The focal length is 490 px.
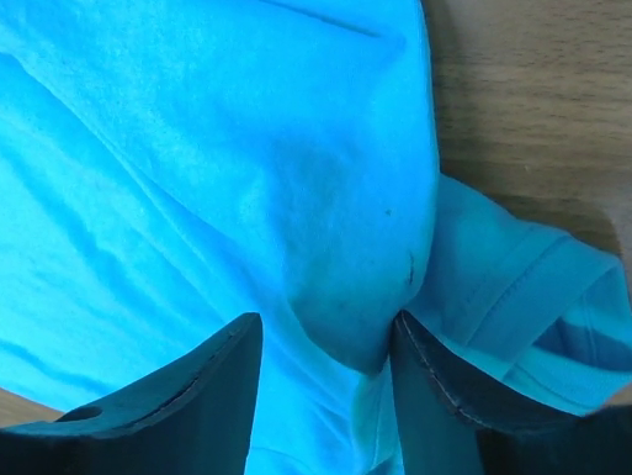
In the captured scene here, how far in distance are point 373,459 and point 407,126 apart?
0.364 ft

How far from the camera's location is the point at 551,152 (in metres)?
0.139

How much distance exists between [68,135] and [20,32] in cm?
4.0

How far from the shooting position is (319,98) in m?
0.147

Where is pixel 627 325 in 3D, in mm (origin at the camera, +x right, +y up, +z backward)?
(96, -27, -143)

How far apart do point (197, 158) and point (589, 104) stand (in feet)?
0.383

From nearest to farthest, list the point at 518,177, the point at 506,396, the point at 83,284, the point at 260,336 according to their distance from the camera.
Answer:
1. the point at 506,396
2. the point at 260,336
3. the point at 518,177
4. the point at 83,284

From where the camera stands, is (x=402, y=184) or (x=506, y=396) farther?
(x=402, y=184)

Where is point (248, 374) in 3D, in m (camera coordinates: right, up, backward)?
(-0.015, -0.030, -0.107)

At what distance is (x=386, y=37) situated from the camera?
139 millimetres

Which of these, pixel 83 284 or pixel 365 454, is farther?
pixel 83 284

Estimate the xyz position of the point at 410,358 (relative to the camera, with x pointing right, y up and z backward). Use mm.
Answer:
(20, -25, -100)

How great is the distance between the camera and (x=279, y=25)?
0.487 feet

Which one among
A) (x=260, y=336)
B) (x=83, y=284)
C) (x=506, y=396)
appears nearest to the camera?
(x=506, y=396)

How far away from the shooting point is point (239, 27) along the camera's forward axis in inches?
5.97

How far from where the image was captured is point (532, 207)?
148mm

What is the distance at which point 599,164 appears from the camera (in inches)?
5.29

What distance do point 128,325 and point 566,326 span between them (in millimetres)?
211

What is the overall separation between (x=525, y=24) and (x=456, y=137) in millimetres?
36

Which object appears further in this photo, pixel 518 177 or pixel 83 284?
pixel 83 284

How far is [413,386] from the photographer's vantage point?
0.279ft

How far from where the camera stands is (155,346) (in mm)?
255

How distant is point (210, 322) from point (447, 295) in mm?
115
